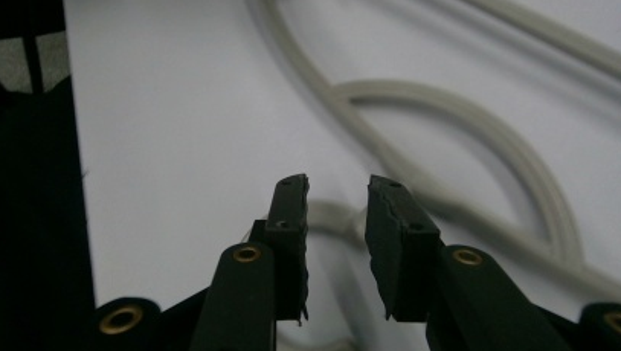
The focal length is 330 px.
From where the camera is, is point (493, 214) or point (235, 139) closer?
point (493, 214)

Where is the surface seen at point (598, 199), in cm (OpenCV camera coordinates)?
(11.6, 0.9, 13.4)

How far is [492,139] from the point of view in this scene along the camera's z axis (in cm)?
15.1

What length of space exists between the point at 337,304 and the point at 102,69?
0.191m

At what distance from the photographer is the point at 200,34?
20.4 centimetres

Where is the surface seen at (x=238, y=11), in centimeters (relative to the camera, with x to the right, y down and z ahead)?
(-4.6, -10.5, 21.1)

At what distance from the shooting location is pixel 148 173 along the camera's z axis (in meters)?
0.160

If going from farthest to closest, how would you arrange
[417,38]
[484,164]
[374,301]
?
[417,38]
[484,164]
[374,301]

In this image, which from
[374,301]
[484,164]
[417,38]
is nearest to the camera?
[374,301]

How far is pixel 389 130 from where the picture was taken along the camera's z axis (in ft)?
0.520

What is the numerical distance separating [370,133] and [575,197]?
8.8 cm

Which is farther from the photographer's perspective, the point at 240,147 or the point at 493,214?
the point at 240,147

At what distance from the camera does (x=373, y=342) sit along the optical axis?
0.386ft

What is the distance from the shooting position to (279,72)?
0.183m

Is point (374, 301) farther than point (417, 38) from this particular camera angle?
No

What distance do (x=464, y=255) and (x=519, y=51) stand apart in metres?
0.156

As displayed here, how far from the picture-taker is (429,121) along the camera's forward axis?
15.9cm

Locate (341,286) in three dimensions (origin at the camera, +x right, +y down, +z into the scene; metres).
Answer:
(0.012, 0.042, 0.127)

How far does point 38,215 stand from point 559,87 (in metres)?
0.308

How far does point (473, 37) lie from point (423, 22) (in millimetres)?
29

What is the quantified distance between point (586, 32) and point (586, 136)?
67mm

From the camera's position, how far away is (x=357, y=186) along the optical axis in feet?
0.480

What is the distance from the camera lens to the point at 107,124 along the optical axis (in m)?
0.177
